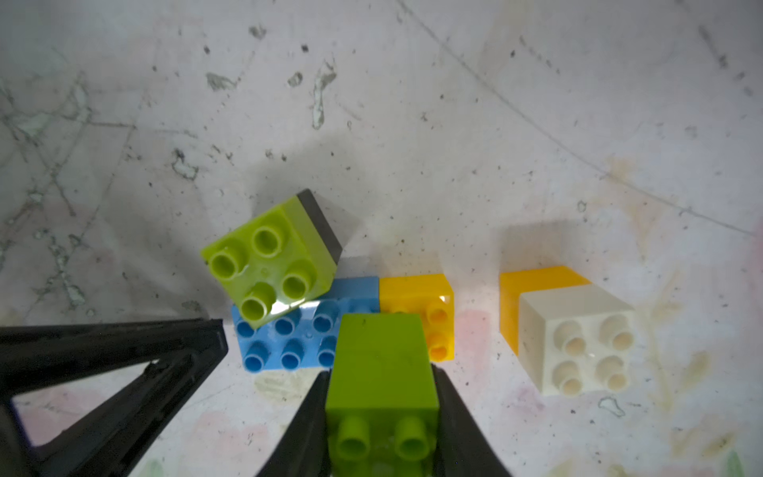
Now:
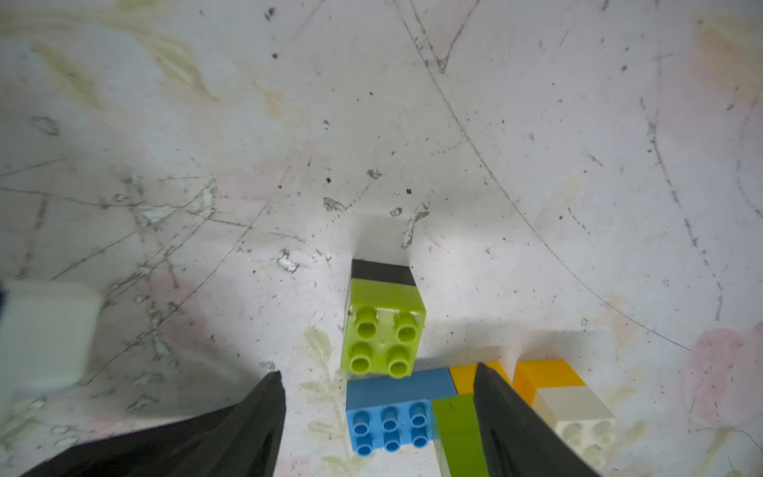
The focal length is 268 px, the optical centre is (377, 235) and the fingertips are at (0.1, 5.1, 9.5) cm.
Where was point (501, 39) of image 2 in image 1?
out of view
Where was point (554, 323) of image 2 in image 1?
[539, 213]
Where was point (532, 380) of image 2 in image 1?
[517, 289]
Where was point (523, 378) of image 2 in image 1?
[507, 291]
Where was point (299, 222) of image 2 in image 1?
[185, 111]
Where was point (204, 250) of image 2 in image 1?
[92, 164]
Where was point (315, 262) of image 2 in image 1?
[215, 162]
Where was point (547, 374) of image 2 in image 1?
[536, 280]
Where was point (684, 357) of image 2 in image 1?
[746, 247]
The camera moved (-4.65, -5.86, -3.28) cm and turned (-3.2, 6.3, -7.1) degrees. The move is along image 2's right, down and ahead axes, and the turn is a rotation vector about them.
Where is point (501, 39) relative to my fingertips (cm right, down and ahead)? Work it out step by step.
Same point in image 1: out of view, so can't triangulate
Estimated depth ≈ 11.4 cm
Right of the camera ≈ 5.3 cm
Down from the camera ≈ -7.8 cm
From the fingertips = (right, down, depth) - fingertips = (5.3, -7.8, 11.4) - (0.1, 5.1, 9.5) = (5.2, -12.9, 1.9) cm
Between the fingers? no
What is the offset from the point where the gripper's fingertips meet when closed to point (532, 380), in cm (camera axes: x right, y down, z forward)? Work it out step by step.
Same point in image 1: (517, 289)
Lens distortion: small
With the camera's turn undone = (517, 289) rotated by (3.2, -6.3, 7.1) degrees = (474, 286)
Shift in y = 286 - 380 = -94 px
Pixels from centre = 286 - 235 = 51 px
Depth = (focal length × move down - pixels from centre × move ahead) / shift = (268 × (-5.86) - 51 × (-3.28)) / (-94) = (-1570.48 - (-167.28)) / (-94) = -1403.2 / (-94) = 14.9 cm
Right of the camera ≈ 8.6 cm
Down from the camera ≈ 7.5 cm
From the fingertips = (right, down, depth) - fingertips = (8.6, 7.5, 14.9) - (0.1, 5.1, 9.5) = (8.5, 2.4, 5.4) cm
Between the fingers? no
